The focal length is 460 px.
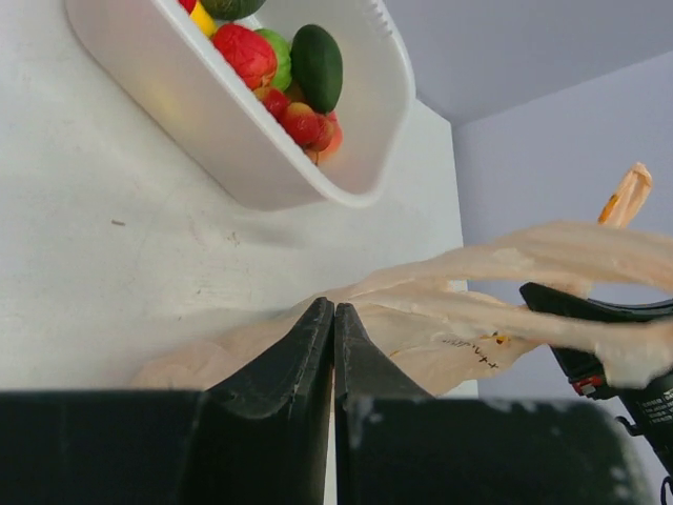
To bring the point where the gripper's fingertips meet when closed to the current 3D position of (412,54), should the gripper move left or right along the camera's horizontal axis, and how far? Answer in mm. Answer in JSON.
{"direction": "right", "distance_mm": 130}

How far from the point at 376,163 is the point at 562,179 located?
53.9 cm

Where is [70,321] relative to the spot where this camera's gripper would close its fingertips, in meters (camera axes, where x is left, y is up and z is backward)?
(0.214, -0.037, -0.222)

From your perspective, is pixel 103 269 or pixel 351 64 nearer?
pixel 103 269

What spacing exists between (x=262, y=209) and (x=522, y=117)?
67.6cm

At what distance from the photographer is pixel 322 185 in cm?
40.6

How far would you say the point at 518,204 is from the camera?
0.925 m

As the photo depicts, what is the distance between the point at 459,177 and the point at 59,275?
0.844 meters

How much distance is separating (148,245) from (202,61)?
18.3 centimetres

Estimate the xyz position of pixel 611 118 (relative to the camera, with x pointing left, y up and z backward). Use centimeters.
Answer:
(-51.5, 25.1, -83.1)

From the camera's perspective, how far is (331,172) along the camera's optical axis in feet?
1.769

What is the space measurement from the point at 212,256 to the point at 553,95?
78.3 cm

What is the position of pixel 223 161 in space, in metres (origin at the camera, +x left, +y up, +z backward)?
(0.110, 0.089, -0.451)

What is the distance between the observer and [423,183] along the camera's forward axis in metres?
0.864

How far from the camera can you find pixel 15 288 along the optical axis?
0.346 metres

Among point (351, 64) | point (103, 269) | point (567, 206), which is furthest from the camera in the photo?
point (567, 206)

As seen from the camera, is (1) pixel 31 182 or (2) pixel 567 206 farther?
(2) pixel 567 206

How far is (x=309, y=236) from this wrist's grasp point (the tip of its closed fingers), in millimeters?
455

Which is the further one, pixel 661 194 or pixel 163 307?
pixel 661 194

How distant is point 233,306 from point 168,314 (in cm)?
7.6

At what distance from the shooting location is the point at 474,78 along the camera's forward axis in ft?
2.774

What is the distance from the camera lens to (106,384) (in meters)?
0.383

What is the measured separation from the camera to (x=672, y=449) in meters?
0.321

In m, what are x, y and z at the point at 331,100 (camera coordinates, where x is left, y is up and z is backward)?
(0.005, 0.172, -0.518)

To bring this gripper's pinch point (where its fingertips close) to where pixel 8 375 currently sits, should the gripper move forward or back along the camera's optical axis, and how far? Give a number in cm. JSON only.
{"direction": "forward", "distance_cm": 18.4}

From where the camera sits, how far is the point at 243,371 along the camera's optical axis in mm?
87

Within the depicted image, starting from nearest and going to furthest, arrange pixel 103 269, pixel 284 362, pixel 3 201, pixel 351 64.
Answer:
pixel 284 362 < pixel 3 201 < pixel 103 269 < pixel 351 64
